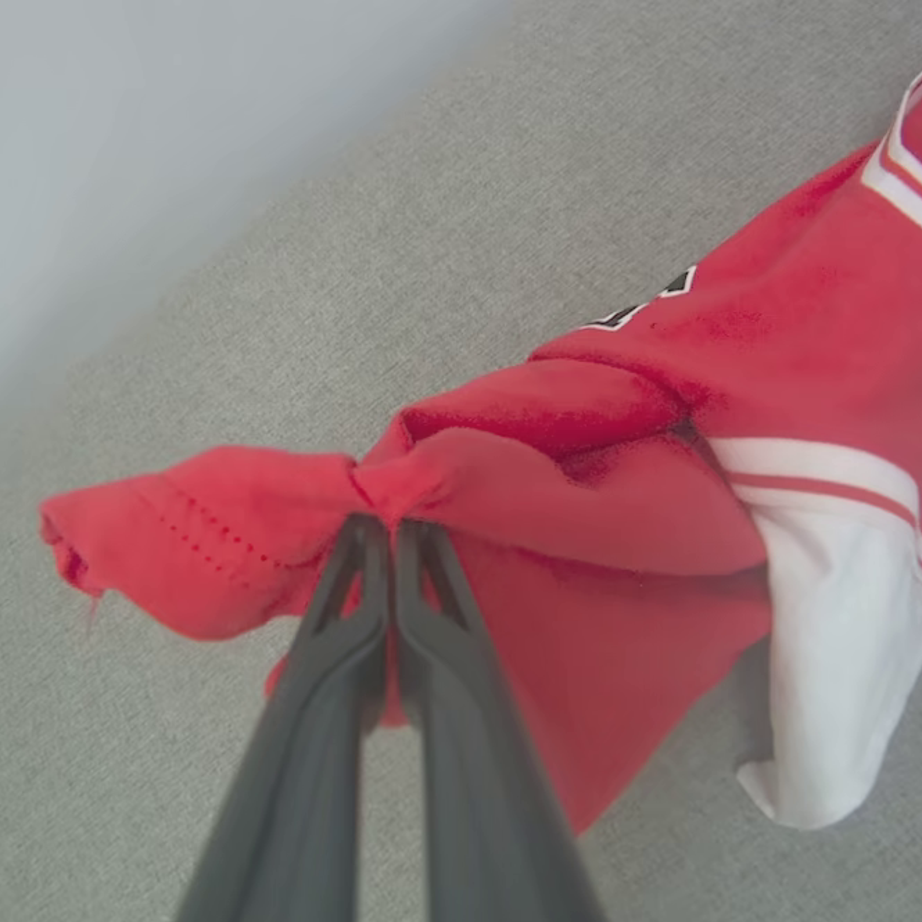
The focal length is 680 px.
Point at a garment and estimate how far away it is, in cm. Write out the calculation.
Location: (682, 476)
Opposite edges: (653, 299), (881, 759)
Apparent size = √((881 − 653)² + (759 − 299)²) = 513 px
Actual size ≈ 15.2 cm
Distance = focal length × actual size ÷ apparent size = 680 × 15.2 ÷ 513 = 20.1 cm
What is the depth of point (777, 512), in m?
0.19
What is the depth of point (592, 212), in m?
0.30
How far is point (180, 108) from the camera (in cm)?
46.6
